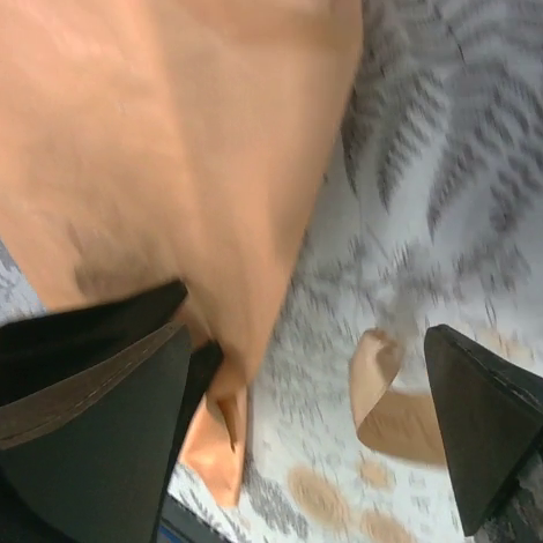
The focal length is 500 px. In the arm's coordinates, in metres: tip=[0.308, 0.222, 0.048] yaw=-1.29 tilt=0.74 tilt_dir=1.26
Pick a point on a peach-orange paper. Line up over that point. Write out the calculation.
Peach-orange paper: pixel (133, 106)
Where the gripper would land: (381, 275)
Offset right in the image ≈ -0.085 m
Offset up in the image ≈ 0.056 m
Image right, in the arm's axes = (cos(yaw), sin(yaw)) = (cos(-1.29), sin(-1.29)) = (0.277, -0.961)
Image up, in the arm's axes = (-sin(yaw), cos(yaw)) = (0.961, 0.277)
Move = offset right * image right + offset up * image up = -0.085 * (0.277, -0.961) + 0.056 * (0.961, 0.277) = (0.030, 0.097) m
Target = tip + move = (0.308, 0.222) + (0.030, 0.097) = (0.338, 0.319) m
Length of the move = sqrt(0.030^2 + 0.097^2) = 0.102 m
Lined up before the move (within 0.02 m)? 0.102 >= 0.02, so no
